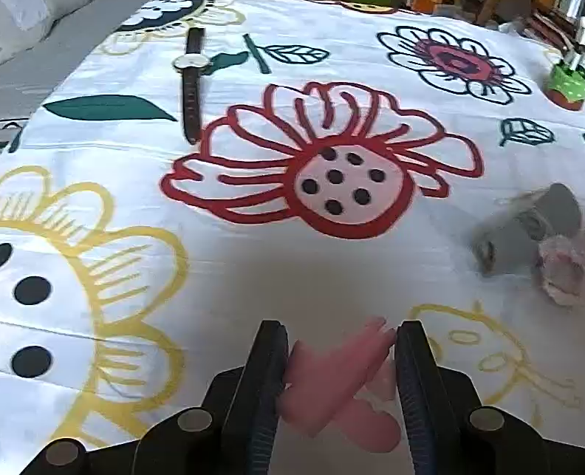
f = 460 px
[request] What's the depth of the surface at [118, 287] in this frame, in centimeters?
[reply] about 20.1 centimeters
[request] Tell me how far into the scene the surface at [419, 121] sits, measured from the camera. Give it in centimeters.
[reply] about 31.5 centimeters
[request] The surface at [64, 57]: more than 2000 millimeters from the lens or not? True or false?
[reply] false
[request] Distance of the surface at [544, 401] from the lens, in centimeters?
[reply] about 17.2 centimeters
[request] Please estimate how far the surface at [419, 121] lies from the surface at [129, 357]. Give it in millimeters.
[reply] about 250 millimeters
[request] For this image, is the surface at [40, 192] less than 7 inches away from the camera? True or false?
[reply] false
